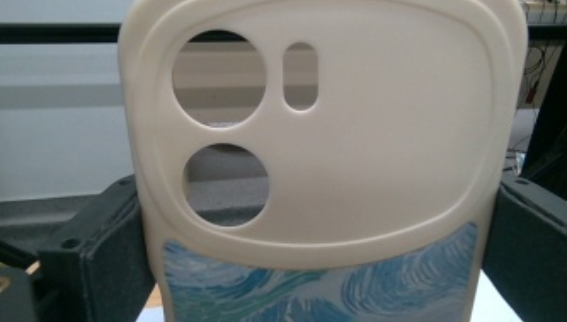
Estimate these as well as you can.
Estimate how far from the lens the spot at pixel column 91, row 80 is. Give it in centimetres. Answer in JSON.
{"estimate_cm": 115.8}
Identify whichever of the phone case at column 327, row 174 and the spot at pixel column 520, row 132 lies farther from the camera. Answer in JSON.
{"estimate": "spot at pixel column 520, row 132"}
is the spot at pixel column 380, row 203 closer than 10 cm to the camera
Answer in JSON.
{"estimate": true}
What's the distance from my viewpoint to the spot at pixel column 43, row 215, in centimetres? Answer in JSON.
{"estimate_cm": 132.6}
